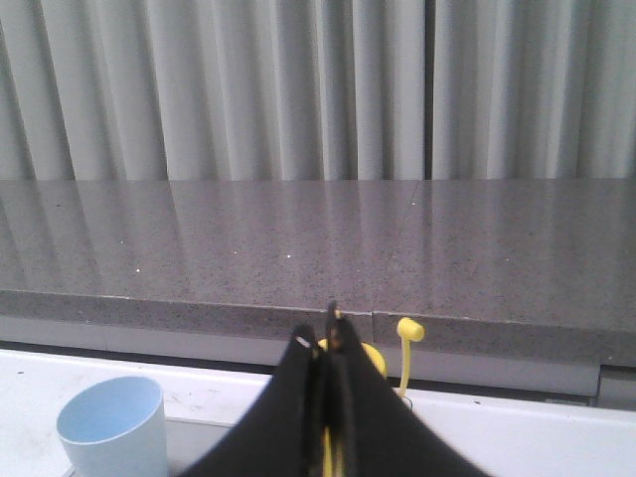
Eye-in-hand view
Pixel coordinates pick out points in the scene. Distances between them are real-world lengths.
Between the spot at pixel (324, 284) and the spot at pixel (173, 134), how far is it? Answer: Approximately 654 mm.
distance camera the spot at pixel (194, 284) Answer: It's about 638 mm away.
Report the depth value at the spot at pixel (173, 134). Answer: 1101 mm from the camera.
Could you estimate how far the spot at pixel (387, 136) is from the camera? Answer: Maybe 1053 mm.
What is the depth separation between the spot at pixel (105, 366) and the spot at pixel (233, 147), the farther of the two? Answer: 458 mm more distance.
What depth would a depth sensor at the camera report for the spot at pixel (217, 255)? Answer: It's about 730 mm away.
